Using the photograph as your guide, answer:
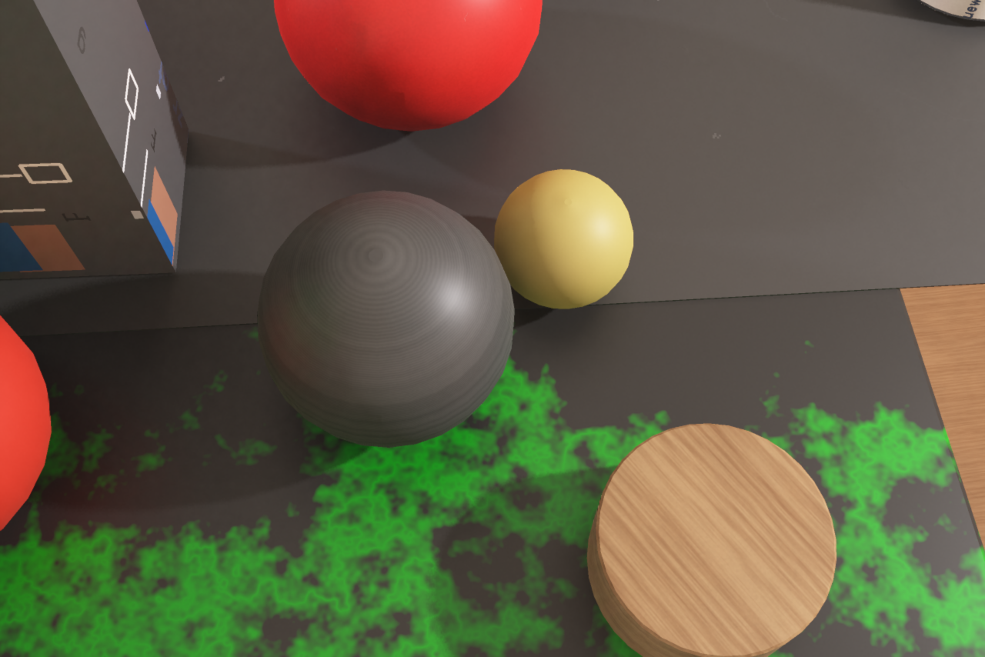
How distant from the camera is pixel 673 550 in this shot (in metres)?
0.27

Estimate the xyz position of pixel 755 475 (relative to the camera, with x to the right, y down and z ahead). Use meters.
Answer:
(0.066, 0.037, 0.275)

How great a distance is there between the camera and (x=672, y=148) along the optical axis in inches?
13.82

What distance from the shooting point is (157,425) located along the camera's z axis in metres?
0.31

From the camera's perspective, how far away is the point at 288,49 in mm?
321

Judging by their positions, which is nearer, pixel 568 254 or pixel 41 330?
pixel 568 254

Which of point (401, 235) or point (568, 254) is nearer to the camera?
point (401, 235)

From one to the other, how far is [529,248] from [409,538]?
8.5 cm

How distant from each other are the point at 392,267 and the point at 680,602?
10.5cm

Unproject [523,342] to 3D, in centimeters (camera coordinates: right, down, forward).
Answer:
(0.9, 0.4, 32.1)

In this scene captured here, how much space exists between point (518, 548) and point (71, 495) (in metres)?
0.12

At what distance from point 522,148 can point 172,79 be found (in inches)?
4.67

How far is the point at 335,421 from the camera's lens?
0.27 m

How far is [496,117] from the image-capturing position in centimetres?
35.6

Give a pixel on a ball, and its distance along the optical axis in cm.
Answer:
(563, 238), 29.3 cm

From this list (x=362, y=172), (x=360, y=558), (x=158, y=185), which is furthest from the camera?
(x=362, y=172)

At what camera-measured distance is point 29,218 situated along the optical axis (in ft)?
0.98

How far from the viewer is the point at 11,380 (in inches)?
10.33
